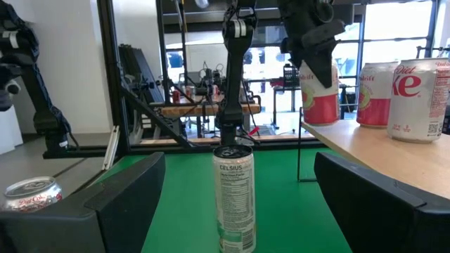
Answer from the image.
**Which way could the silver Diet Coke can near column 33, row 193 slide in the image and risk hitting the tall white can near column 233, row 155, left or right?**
right

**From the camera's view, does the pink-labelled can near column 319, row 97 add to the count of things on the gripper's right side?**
yes

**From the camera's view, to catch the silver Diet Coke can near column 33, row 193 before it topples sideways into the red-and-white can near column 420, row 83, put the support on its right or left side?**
right

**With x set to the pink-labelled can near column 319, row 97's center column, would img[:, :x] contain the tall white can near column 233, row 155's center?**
yes

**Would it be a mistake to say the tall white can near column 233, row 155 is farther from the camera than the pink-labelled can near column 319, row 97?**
yes

